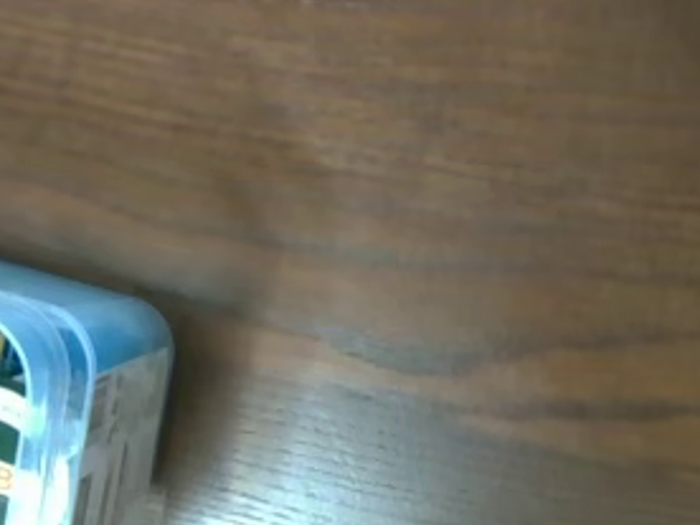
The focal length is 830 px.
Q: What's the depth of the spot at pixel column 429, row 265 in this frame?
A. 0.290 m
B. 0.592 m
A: A.
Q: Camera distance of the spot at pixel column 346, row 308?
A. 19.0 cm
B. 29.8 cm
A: B.
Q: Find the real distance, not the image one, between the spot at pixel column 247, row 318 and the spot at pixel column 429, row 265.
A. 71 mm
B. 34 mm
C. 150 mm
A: A.
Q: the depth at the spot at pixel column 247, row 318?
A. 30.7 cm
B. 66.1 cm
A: A.
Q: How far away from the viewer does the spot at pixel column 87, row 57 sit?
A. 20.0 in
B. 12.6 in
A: B.
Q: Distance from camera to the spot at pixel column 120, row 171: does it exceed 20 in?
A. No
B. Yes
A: A.
